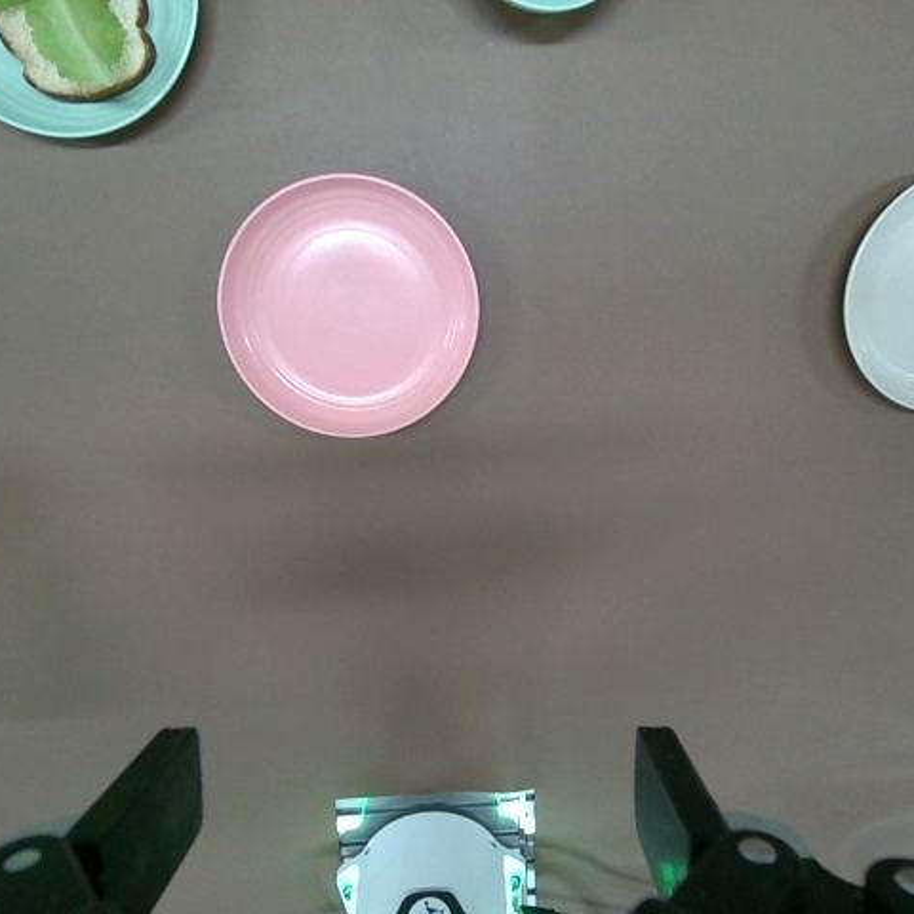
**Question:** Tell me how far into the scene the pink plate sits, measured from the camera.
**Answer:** 57.8 cm

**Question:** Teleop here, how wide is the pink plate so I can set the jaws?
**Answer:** 19.7 cm

